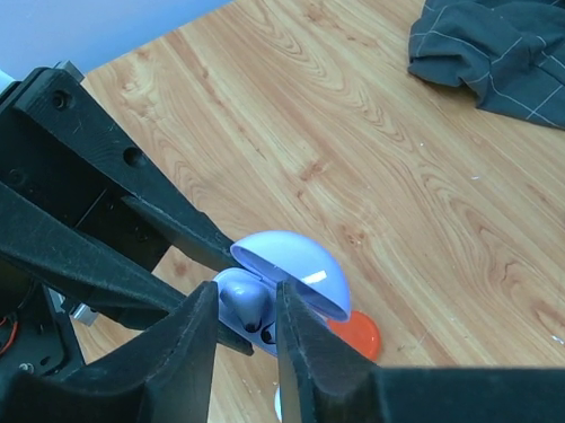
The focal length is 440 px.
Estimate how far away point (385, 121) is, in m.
0.481
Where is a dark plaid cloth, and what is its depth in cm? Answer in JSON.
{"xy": [535, 38], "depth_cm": 43.1}
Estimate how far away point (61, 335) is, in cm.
40.7
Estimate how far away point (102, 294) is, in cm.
18.5
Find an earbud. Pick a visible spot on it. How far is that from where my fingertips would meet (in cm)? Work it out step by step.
Where the fingertips would meet: pixel (246, 294), depth ≈ 14.9 cm
Earbud: pixel (247, 298), depth ≈ 15.2 cm
Forward = object depth − fingertip depth = 15.2 − 14.9 = 0.3 cm
Right of the fingertips ≈ 0.0 cm
Down from the fingertips ≈ 0.2 cm
Total distance = √(forward² + right² + down²) = √(0.3² + 0.0² + 0.2²) = 0.4 cm
